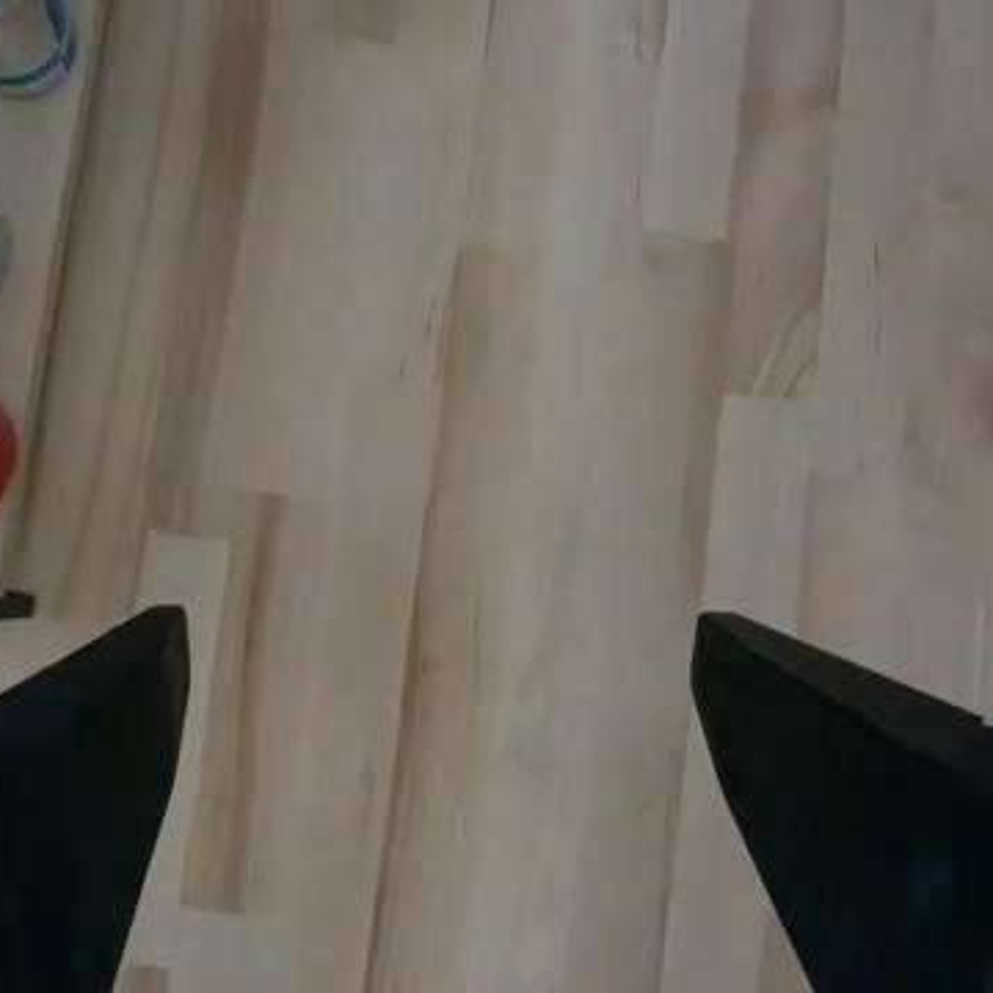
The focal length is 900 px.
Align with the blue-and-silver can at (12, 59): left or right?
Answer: Left
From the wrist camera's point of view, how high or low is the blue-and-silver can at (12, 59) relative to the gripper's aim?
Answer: 106 millimeters up
